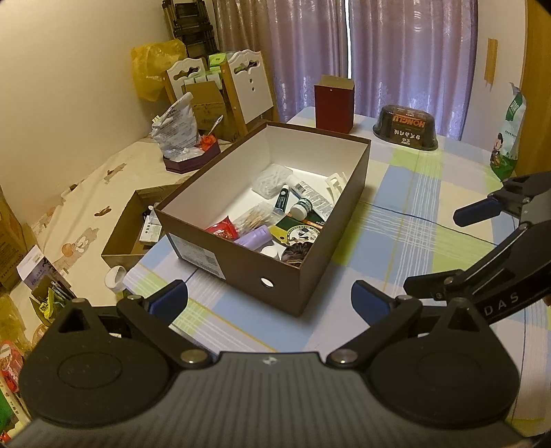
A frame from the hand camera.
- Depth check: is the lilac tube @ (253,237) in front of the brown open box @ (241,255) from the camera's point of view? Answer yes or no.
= no
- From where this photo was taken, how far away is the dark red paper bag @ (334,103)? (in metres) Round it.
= 0.67
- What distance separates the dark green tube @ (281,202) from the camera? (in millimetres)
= 509
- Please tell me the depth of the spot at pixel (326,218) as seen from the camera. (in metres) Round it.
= 0.47
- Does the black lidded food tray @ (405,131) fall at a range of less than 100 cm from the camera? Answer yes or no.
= yes
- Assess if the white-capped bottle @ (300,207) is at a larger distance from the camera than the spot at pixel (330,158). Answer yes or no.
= no
